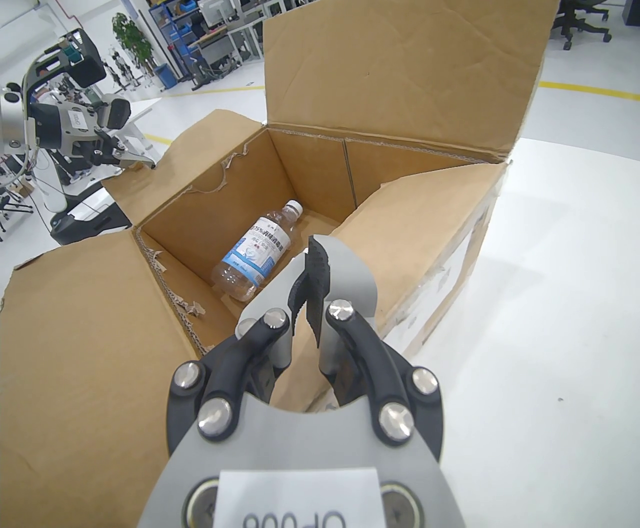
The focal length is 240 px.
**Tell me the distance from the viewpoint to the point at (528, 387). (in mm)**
203

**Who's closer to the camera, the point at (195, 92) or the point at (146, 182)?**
point at (146, 182)

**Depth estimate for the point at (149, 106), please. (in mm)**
1650

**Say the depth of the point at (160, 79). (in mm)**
4821

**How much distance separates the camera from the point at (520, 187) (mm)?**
326

